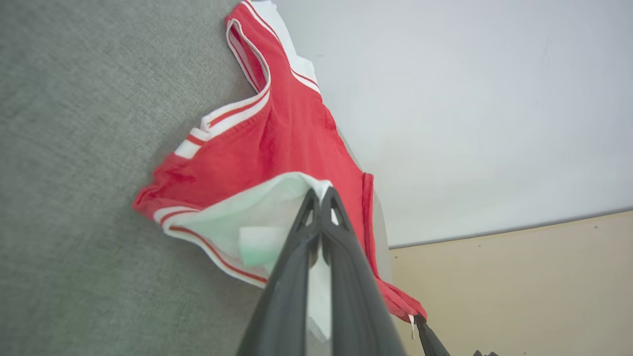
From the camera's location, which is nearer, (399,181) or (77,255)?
(77,255)

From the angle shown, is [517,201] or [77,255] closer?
[77,255]

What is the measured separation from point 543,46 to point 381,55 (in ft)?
1.120

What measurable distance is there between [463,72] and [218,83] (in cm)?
61.8

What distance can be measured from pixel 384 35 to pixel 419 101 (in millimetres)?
208

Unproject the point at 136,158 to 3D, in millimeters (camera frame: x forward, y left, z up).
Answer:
(137, 105, 17)

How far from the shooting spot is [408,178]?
2.962 feet

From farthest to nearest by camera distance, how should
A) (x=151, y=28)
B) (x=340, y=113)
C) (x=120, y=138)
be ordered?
(x=340, y=113)
(x=151, y=28)
(x=120, y=138)

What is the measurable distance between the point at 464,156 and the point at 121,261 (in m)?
0.928

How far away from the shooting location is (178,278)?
5.82 inches

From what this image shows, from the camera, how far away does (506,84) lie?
60.7 centimetres

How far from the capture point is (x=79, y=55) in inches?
4.66

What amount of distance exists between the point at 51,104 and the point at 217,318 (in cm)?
15.7

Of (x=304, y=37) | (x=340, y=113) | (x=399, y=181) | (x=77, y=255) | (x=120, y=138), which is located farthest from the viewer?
(x=399, y=181)

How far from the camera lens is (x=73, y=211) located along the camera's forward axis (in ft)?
0.355

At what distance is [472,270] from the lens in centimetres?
99.3

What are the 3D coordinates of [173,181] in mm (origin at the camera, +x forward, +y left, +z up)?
(146, 89, 4)

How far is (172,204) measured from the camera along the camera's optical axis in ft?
0.446

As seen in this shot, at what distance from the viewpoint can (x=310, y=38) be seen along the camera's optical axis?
51.6cm

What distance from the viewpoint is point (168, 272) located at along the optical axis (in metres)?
0.143

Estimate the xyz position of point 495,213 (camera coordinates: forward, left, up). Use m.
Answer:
(1.005, -0.759, -0.106)

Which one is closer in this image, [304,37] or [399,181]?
[304,37]
